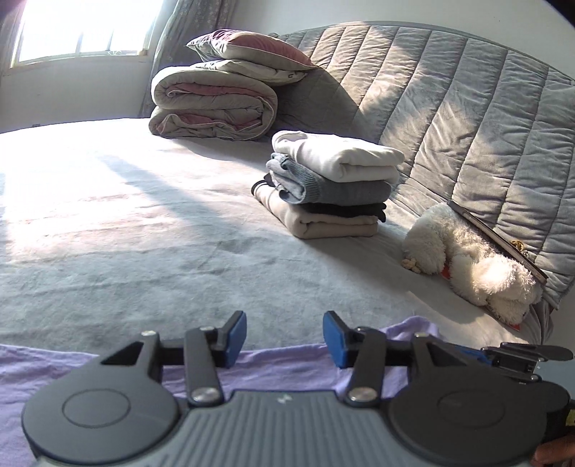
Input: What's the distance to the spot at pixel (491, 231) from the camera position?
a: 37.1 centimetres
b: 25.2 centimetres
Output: a
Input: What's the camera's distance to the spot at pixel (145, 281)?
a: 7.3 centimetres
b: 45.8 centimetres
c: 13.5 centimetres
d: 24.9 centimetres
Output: d
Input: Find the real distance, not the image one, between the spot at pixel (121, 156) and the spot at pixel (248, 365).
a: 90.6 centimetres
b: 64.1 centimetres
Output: b
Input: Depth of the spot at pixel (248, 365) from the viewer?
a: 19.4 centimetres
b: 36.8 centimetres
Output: a
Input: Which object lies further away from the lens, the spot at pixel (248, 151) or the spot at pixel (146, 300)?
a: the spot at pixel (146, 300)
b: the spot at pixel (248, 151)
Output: b
